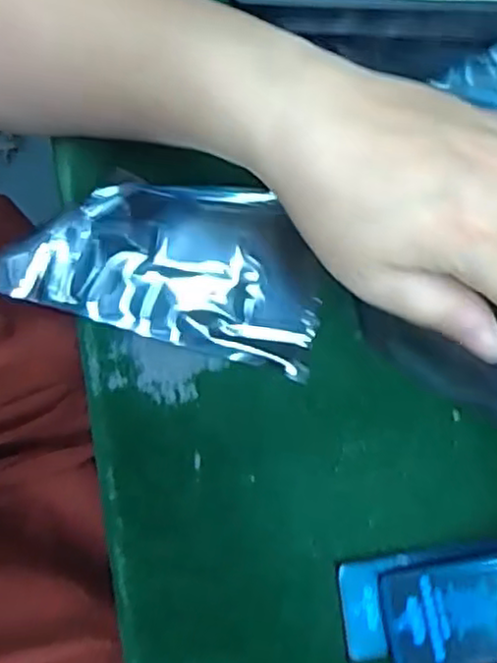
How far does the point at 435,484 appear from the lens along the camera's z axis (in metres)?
0.307

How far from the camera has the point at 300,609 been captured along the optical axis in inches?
12.05

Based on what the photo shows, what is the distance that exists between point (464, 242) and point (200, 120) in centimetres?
10.0

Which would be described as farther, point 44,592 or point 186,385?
point 186,385

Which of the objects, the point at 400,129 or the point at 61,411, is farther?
the point at 61,411

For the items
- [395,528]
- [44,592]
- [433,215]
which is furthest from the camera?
[395,528]

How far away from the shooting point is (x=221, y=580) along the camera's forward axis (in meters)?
0.308

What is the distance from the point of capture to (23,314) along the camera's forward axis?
0.306m

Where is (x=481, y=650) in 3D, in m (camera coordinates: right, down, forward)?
(0.090, 0.119, 0.275)

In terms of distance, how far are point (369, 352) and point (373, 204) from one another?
0.396 ft

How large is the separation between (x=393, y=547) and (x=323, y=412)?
6.3 centimetres

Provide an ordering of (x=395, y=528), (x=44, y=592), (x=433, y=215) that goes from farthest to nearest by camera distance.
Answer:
(x=395, y=528) > (x=44, y=592) > (x=433, y=215)

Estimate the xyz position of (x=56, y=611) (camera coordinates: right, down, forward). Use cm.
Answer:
(-7.1, 10.2, 27.7)

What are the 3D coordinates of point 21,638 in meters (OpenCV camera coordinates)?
(-0.079, 0.105, 0.261)

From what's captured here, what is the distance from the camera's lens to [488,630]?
0.276m

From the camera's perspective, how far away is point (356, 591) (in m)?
0.298

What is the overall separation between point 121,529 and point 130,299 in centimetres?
9.8

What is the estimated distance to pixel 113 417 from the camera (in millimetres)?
312

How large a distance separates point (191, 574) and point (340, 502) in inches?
2.77

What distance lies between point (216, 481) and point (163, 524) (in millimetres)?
28

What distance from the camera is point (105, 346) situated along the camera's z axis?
315 mm

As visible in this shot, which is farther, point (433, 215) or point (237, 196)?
point (237, 196)

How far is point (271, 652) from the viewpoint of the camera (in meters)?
0.303
